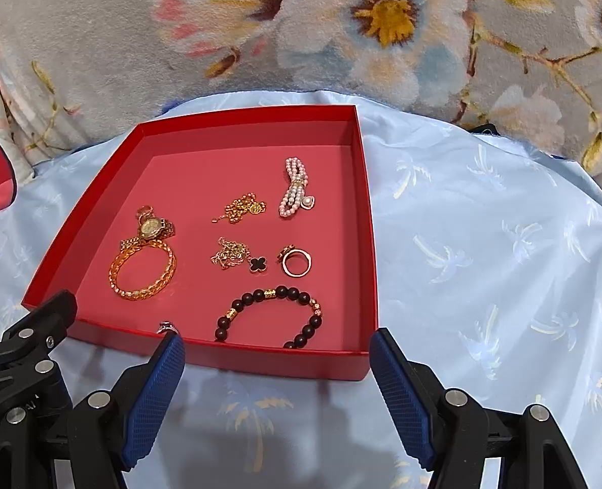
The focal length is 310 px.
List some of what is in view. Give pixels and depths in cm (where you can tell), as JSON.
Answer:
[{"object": "ring", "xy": [296, 262]}, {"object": "clover necklace", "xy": [240, 257]}, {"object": "gold watch", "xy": [151, 226], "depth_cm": 25.2}, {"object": "shallow red box", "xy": [276, 365], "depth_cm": 15.9}, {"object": "grey floral blanket", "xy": [326, 17], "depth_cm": 27.0}, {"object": "pearl bracelet", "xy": [296, 195]}]

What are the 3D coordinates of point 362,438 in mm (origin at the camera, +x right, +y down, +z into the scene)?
(36, 105, 147)

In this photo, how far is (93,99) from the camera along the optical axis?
1.141 ft

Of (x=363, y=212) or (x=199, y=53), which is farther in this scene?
(x=199, y=53)

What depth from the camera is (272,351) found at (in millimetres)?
143

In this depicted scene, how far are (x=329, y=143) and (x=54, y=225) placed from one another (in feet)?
1.074

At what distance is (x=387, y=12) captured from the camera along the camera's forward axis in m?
0.248

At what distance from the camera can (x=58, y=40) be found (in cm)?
26.0

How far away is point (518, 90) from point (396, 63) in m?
0.163

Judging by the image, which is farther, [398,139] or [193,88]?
[193,88]

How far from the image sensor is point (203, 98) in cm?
35.2

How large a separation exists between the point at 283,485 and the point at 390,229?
202 millimetres

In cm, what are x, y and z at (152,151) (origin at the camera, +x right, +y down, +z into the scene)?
(-17.5, -11.3, 33.4)

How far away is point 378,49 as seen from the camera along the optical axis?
289 millimetres

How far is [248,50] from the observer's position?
308 millimetres

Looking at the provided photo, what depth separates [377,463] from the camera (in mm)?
135
